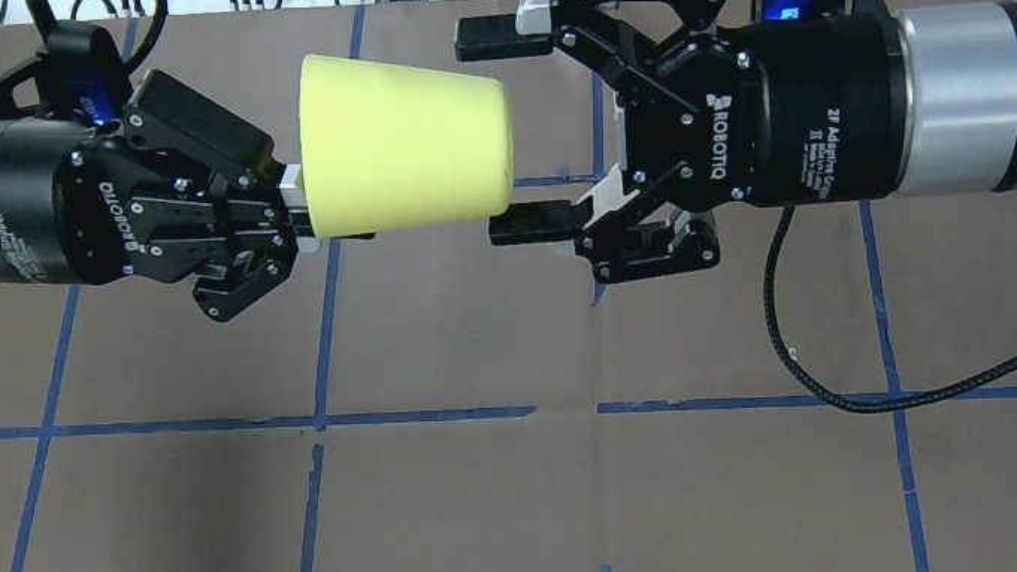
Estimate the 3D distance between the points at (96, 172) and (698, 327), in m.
0.551
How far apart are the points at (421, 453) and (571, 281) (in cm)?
20.8
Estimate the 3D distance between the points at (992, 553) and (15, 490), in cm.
80.4
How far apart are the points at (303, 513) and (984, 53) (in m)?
0.638
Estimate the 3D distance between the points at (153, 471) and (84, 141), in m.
0.481
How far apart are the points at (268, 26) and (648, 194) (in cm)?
80.3
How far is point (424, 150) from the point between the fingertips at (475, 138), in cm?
2.6
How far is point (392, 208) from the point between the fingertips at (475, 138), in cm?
4.6
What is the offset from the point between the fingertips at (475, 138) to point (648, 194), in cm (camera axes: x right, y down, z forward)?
7.3, 2.3, 0.3
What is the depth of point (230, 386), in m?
0.912
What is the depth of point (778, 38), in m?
0.406
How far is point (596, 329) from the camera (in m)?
0.916
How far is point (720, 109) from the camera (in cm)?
42.1
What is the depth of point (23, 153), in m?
0.450
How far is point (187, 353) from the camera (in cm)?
93.1
